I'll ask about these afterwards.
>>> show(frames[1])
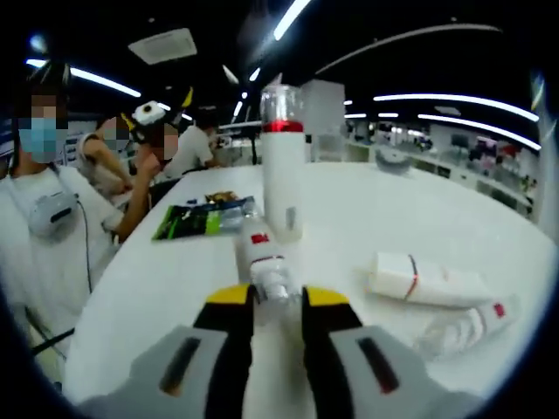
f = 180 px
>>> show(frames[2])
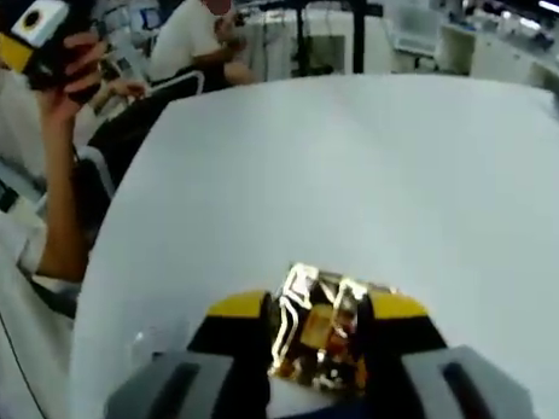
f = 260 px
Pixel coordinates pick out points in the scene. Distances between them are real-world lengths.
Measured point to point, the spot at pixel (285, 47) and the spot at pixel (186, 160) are 157 cm apart.
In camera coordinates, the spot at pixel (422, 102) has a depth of 29 cm.
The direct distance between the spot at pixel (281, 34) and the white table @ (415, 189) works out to 162 cm.
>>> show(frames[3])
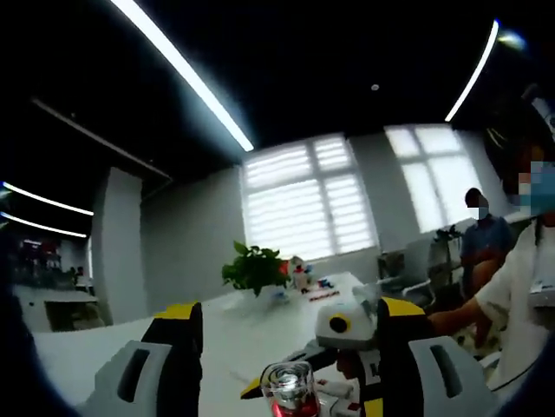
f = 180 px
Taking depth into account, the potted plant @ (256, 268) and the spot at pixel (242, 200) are 187 cm apart.
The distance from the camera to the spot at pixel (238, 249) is 99 cm.
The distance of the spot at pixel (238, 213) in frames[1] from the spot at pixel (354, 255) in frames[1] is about 17 cm.
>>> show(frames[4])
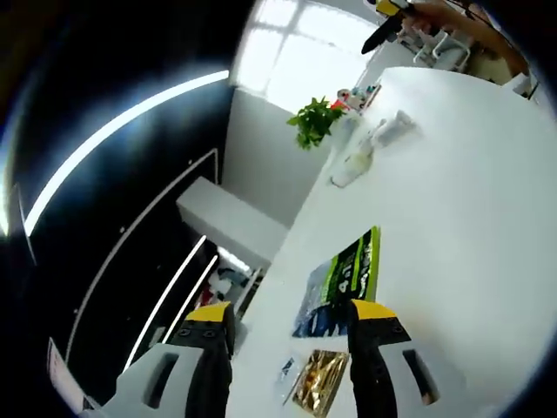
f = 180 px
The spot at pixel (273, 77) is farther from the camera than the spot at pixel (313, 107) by 107 cm.
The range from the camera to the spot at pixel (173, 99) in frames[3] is 159 cm.
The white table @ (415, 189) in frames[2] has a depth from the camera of 18 cm.
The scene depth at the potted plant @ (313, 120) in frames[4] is 92 cm.
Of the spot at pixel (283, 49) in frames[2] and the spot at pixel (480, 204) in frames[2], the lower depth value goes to the spot at pixel (480, 204) in frames[2].
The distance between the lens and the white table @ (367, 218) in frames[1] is 26 cm.
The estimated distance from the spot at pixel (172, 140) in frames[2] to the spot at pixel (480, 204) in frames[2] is 31 cm.
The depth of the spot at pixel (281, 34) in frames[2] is 136 cm.
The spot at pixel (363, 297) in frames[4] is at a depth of 14 cm.
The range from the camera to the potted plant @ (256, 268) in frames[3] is 90 cm.
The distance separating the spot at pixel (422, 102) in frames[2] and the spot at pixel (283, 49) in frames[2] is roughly 147 cm.
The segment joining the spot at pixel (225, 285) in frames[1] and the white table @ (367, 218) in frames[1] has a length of 23 cm.
